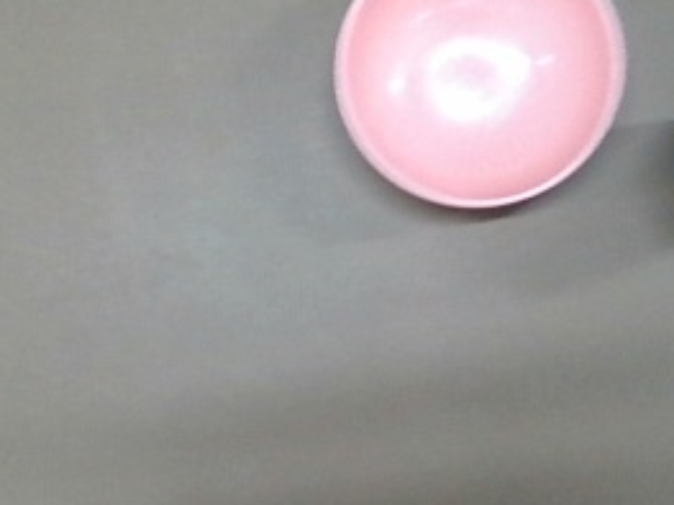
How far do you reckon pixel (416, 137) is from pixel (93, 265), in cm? 19.0 centimeters
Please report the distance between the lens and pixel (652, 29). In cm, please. 54.8 centimeters
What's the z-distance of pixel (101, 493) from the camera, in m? 0.541 meters
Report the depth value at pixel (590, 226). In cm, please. 54.5 centimeters
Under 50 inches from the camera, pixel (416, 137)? Yes
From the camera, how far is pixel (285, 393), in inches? 21.4 inches
